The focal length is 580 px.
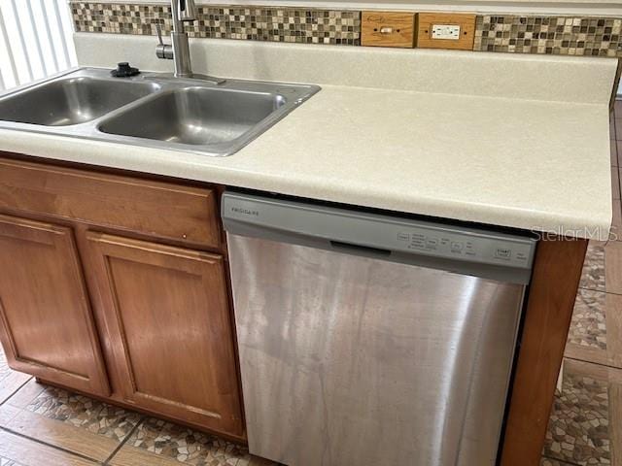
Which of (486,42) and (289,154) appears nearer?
(289,154)

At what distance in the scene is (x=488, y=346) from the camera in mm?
1064

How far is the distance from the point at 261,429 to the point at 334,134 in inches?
29.5

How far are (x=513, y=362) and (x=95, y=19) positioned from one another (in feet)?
5.19

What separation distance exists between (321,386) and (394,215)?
461 millimetres

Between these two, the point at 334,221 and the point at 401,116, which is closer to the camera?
the point at 334,221

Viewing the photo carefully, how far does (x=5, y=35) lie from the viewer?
2.41m

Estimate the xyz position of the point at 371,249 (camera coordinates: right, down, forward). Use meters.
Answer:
(0.11, 0.03, 1.07)

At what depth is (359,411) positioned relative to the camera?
4.17ft

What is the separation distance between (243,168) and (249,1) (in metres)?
0.74

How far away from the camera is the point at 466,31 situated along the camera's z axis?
1.44 metres

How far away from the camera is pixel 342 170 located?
43.3 inches

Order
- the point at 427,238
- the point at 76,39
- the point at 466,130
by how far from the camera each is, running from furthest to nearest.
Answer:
the point at 76,39 > the point at 466,130 > the point at 427,238

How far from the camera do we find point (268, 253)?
1172 mm

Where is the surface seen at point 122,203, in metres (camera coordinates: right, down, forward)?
(-0.41, -0.06, 1.27)

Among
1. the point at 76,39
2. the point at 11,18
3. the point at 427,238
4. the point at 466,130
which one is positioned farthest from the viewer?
the point at 11,18

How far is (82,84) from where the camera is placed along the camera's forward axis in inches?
69.7

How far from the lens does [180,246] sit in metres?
1.28

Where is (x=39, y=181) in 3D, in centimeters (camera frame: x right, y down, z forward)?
(-63, -12, 134)

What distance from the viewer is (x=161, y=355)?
148 centimetres

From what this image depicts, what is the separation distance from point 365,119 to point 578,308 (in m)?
1.29

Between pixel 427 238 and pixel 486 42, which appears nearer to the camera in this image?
pixel 427 238

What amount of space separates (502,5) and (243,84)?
0.72 m
